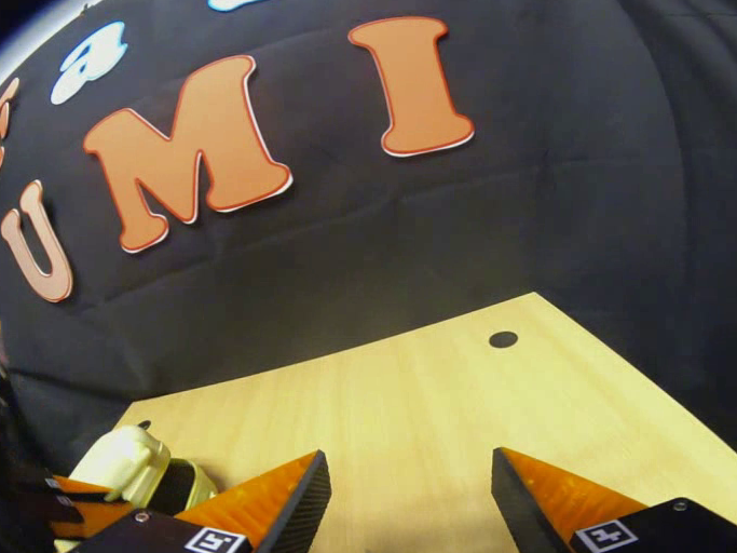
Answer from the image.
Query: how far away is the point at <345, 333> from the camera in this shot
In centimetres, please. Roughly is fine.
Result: I'd say 69 centimetres.
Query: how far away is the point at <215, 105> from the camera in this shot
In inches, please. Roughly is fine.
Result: Close to 18 inches.
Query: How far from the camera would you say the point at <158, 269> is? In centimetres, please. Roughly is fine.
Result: Depth: 57 centimetres.
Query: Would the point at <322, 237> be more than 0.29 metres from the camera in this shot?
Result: Yes.
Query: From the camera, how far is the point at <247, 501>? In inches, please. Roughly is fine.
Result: Estimated at 4 inches.
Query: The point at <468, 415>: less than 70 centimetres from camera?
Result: Yes.
